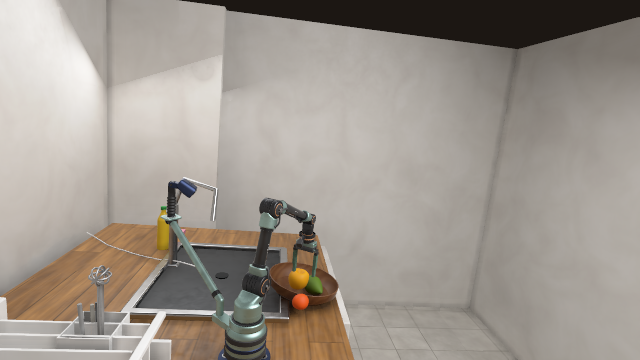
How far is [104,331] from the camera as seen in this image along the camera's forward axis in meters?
1.082

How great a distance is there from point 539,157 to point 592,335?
1276 millimetres

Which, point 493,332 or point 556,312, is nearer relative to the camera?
point 556,312

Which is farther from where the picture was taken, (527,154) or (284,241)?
(527,154)

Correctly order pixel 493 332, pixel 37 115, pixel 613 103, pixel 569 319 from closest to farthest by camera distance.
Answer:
pixel 37 115 → pixel 613 103 → pixel 569 319 → pixel 493 332

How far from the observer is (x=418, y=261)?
343.6cm

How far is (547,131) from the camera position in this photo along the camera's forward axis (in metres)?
2.725

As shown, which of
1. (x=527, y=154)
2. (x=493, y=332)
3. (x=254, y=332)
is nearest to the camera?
(x=254, y=332)

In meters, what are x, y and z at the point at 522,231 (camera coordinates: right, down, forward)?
(1.651, 0.420, 2.911)

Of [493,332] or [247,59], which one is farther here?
[493,332]

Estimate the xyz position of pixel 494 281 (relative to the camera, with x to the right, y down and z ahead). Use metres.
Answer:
(1.574, 0.916, 3.220)

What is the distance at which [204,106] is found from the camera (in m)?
2.669

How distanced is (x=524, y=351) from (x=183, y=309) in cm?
264.6

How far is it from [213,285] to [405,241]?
2.452 metres

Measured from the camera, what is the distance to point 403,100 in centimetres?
313.0

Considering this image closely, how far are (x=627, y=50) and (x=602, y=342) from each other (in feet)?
5.771

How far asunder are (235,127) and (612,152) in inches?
104.51

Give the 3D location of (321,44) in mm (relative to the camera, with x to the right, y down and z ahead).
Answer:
(12, -1128, 2971)

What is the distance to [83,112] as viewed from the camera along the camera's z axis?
90.38 inches

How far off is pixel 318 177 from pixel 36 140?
197.8cm

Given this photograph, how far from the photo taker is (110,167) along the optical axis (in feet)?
8.789

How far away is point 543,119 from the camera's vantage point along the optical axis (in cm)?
277.6

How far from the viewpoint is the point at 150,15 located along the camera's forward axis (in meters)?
2.517
